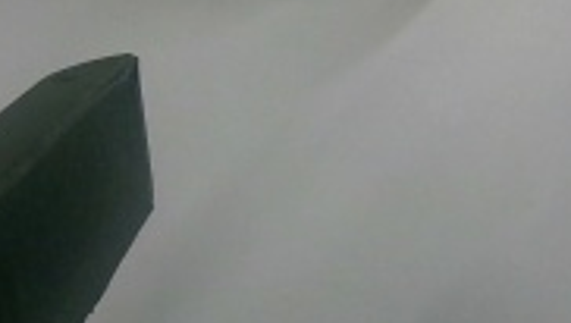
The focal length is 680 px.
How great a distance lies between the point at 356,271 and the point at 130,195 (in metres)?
0.068

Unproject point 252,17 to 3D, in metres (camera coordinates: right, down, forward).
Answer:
(-0.010, -0.045, 0.212)

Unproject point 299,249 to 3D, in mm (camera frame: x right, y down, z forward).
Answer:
(4, 20, 160)

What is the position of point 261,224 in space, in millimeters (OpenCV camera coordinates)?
(-5, 15, 166)

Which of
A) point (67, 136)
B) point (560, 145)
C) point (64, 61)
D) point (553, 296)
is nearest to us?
point (67, 136)

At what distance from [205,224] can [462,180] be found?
0.063 metres

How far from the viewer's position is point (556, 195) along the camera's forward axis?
15.4 centimetres

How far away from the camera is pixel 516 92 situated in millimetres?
174

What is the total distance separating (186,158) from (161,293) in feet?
0.124

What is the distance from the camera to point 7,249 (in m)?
0.074

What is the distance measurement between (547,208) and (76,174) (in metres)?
0.108

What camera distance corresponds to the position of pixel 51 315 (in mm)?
82

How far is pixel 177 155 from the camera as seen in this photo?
0.603 feet

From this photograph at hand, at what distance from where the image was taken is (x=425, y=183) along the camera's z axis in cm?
16.3

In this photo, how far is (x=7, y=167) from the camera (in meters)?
0.077

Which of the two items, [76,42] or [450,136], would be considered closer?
[450,136]

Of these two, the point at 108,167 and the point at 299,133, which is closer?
the point at 108,167

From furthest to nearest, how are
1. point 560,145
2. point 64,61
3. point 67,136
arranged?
point 64,61 > point 560,145 > point 67,136

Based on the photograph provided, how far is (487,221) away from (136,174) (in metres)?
0.086

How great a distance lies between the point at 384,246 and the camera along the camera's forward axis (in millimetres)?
156

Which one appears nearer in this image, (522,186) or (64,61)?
(522,186)

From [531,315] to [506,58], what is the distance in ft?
0.247

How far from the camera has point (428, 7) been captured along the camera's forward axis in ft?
0.656
